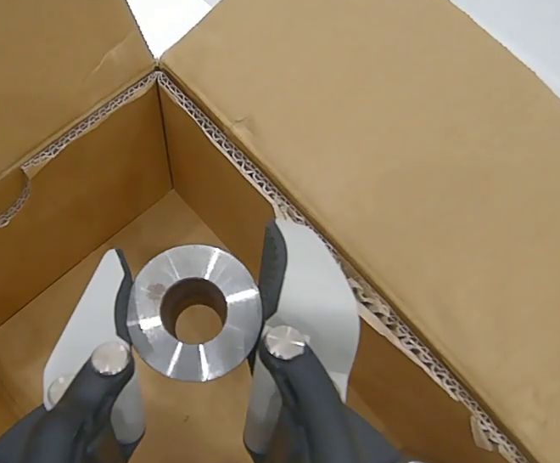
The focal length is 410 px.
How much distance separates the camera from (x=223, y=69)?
217mm

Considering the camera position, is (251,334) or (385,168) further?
(385,168)

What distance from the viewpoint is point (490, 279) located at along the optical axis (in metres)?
0.21

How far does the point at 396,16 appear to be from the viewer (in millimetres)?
219

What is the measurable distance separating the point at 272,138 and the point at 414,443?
0.24 m

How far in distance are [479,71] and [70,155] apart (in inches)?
8.48

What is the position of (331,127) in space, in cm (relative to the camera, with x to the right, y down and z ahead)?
(2.5, -5.0, 21.4)

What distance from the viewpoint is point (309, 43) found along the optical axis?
0.717 feet

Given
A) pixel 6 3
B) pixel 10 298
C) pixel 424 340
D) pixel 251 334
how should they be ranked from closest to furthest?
pixel 251 334
pixel 6 3
pixel 424 340
pixel 10 298

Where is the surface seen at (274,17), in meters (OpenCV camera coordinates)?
(-0.003, -0.113, 0.220)

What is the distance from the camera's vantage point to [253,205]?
0.763 feet

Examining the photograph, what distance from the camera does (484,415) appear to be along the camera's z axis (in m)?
0.20

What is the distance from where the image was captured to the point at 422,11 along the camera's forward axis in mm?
219

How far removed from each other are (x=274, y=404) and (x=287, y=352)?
1.2 centimetres

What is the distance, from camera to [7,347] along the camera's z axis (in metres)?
0.30

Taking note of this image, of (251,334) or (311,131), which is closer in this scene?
(251,334)

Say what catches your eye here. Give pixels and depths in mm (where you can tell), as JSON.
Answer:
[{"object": "open cardboard box", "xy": [408, 144], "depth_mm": 212}, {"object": "silver metal ring", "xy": [194, 313]}]

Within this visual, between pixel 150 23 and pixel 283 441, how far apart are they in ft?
1.49
